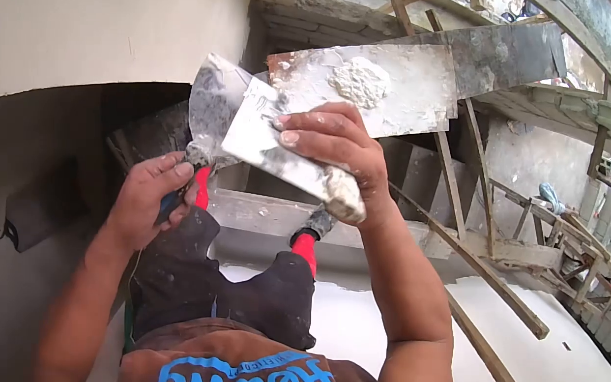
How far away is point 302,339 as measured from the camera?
0.559 metres

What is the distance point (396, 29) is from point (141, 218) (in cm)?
122.9

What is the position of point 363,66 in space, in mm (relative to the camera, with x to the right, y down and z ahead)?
(229, -472, 1075)

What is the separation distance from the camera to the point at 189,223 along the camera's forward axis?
64.5 centimetres

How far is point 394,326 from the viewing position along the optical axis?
36.2 centimetres

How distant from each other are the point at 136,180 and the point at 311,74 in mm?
912

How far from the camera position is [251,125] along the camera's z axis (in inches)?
9.27

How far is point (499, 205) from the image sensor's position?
2.632 m

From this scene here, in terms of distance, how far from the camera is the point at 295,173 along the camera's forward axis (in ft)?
0.700

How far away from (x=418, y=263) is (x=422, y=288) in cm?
3.0

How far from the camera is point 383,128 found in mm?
1161

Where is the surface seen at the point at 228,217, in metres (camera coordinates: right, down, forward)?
(-0.315, 0.110, 1.223)

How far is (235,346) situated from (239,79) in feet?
1.082

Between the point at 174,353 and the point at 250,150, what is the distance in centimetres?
24.8

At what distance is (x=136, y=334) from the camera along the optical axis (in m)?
0.438

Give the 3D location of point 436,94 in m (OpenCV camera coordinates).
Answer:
(0.558, -0.398, 1.135)

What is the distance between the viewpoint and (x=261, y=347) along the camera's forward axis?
356mm
